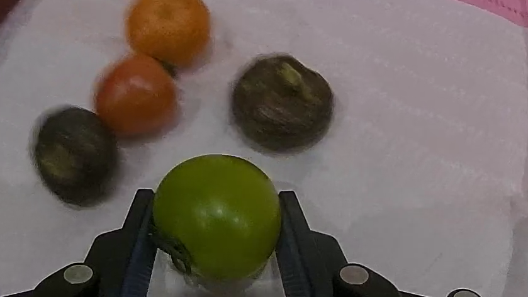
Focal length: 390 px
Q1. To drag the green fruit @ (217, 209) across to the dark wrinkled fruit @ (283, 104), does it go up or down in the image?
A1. Up.

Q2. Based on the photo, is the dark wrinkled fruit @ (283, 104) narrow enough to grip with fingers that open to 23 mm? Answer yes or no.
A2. No.

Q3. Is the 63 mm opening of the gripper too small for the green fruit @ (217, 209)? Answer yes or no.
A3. No.

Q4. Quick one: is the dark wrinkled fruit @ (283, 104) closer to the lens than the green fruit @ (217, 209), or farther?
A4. Farther.

